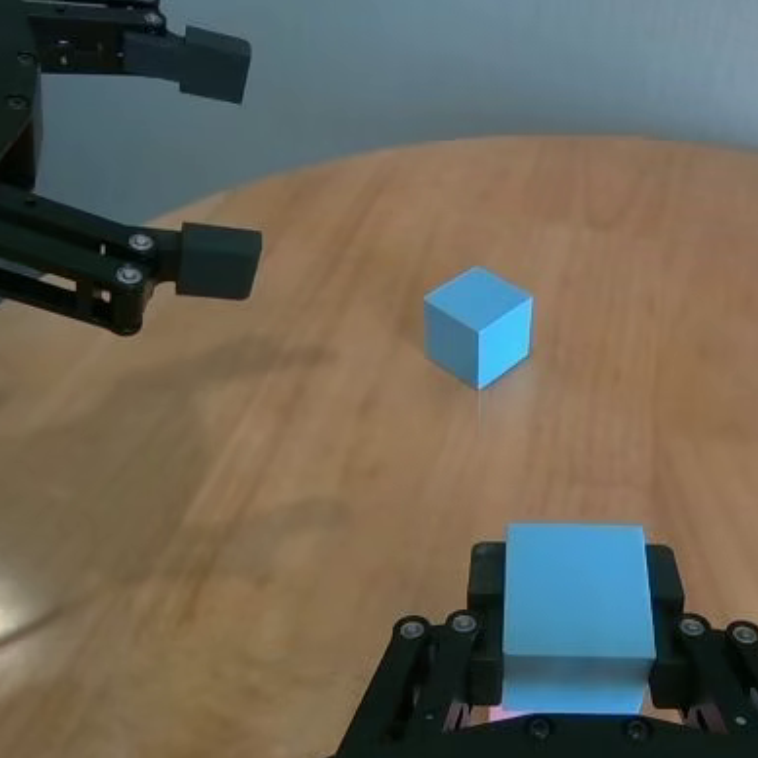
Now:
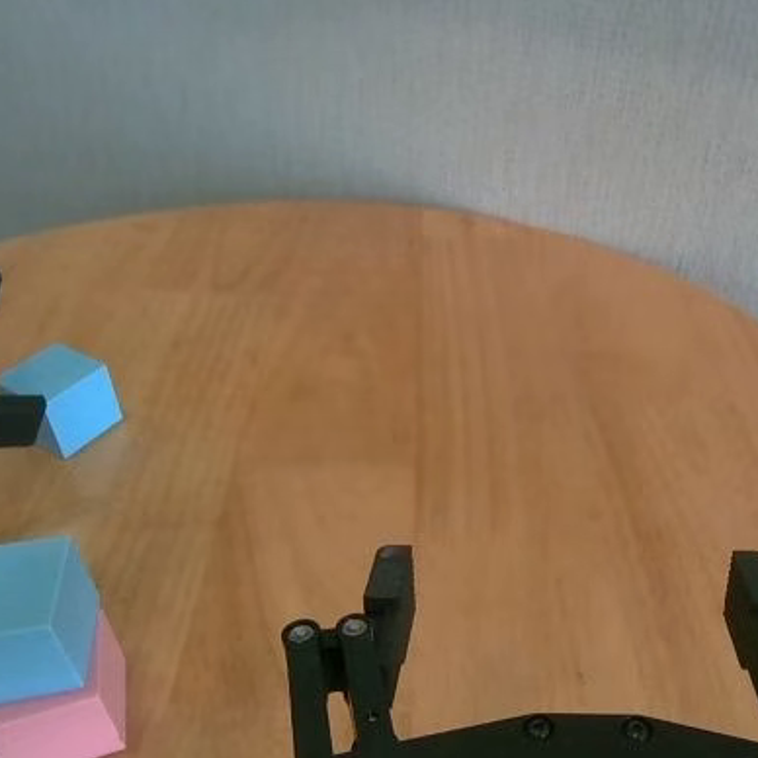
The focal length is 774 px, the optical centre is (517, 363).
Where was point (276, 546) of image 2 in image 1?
[719, 527]
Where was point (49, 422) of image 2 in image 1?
[478, 351]
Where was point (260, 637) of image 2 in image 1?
hidden
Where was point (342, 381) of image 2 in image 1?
[752, 348]
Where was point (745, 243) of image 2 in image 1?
out of view
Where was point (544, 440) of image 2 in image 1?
out of view
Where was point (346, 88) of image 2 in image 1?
[734, 19]
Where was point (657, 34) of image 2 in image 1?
out of view
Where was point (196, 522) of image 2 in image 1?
[626, 484]
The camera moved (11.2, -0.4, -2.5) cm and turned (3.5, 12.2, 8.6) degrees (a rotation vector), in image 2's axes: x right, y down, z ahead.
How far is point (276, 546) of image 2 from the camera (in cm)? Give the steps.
In image 1: (719, 527)
Lens distortion: small
With the camera's turn undone = (719, 527) rotated by (-3.5, -12.2, -8.6) degrees = (577, 551)
Shift in x = 577 - 276 = 301 px
Pixels from centre = 577 - 517 = 60 px
Depth = (focal length · move right - pixels from centre · move ahead) / shift = (774 · 11.2 - 60 · (-2.5)) / 301 = (8668.8 - (-150)) / 301 = 8818.8 / 301 = 29.3 cm
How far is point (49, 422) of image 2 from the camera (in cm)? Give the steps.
In image 1: (478, 351)
Lens distortion: small
With the camera's turn undone = (478, 351) rotated by (-3.5, -12.2, -8.6) degrees = (311, 418)
Shift in x = 311 - 49 = 262 px
Pixels from centre = 311 - 517 = -206 px
Depth = (focal length · move right - pixels from centre · move ahead) / shift = (774 · 11.2 - (-206) · (-2.5)) / 262 = (8668.8 - 515) / 262 = 8153.8 / 262 = 31.1 cm
